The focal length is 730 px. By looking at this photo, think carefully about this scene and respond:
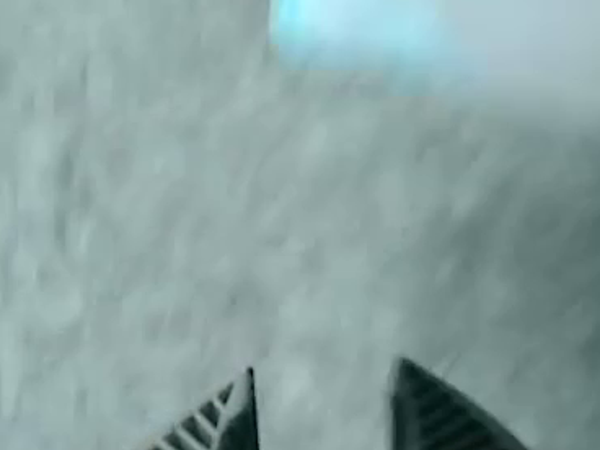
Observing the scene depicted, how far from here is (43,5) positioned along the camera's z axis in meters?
0.258

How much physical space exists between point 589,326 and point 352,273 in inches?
2.52

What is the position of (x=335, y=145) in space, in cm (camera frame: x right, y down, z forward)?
(1.0, -2.3, 21.5)

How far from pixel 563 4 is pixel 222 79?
0.329 ft

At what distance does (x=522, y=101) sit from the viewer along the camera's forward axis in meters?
0.200

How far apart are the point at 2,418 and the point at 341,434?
10.8cm

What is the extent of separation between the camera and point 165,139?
0.763 ft

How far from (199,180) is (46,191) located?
5.4cm

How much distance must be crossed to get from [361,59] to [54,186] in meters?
0.106

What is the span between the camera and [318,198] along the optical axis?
213 mm

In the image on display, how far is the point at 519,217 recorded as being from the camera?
19.4cm

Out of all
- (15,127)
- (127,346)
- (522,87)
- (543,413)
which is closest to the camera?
(543,413)

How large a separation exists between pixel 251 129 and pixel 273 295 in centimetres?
5.1

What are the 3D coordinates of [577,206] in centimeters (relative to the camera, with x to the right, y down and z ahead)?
(7.2, -0.5, 19.0)

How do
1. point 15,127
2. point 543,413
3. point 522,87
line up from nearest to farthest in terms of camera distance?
point 543,413 < point 522,87 < point 15,127

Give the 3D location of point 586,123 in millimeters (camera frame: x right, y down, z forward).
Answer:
(75, -27, 194)

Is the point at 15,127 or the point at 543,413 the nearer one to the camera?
the point at 543,413

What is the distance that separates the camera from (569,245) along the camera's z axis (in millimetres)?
188

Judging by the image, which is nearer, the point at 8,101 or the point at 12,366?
the point at 12,366

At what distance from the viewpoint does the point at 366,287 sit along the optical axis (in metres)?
0.203

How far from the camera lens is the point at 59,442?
22.1cm

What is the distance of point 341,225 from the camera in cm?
21.0
